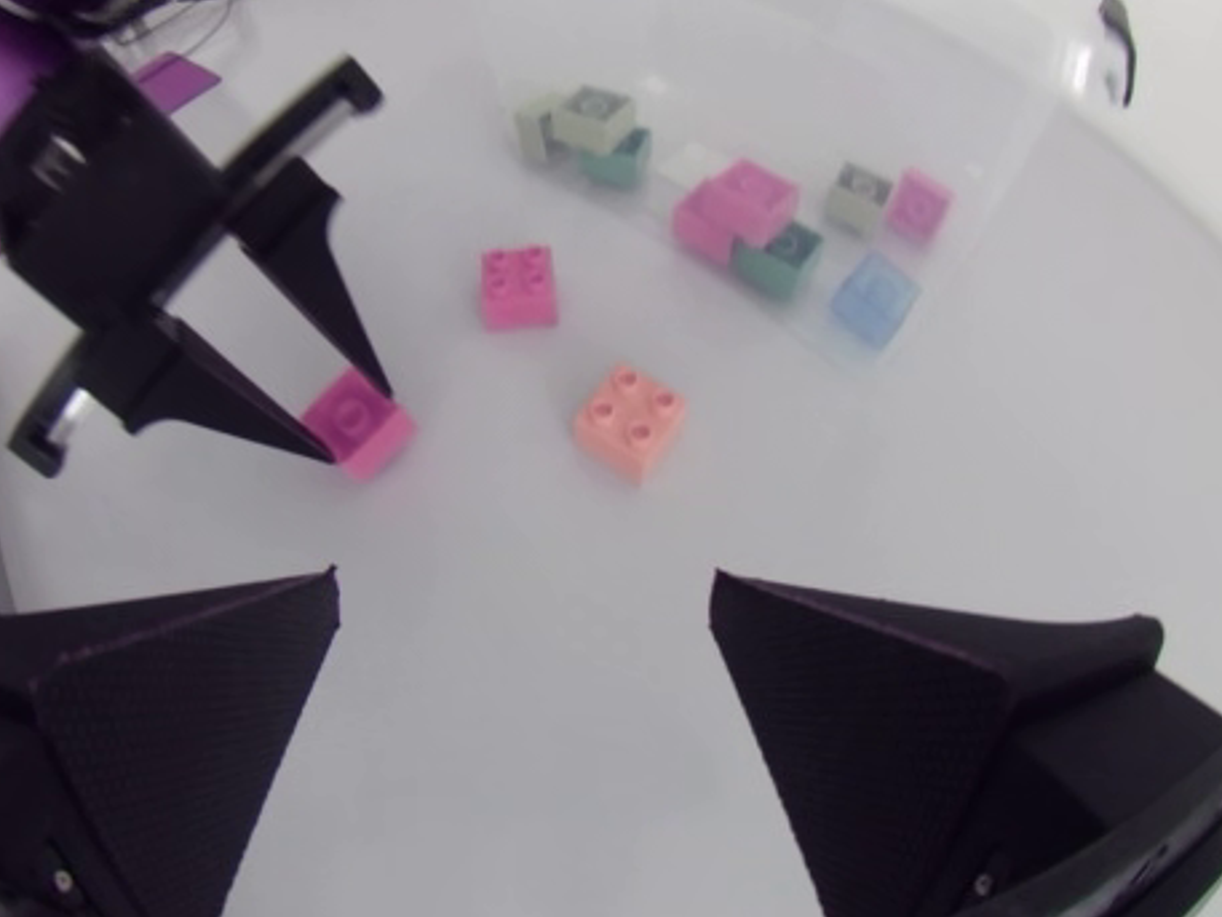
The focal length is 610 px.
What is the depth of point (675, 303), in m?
0.266
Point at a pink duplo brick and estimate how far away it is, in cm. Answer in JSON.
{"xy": [356, 421], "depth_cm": 21.8}
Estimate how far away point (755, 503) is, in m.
0.217
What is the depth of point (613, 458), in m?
0.223
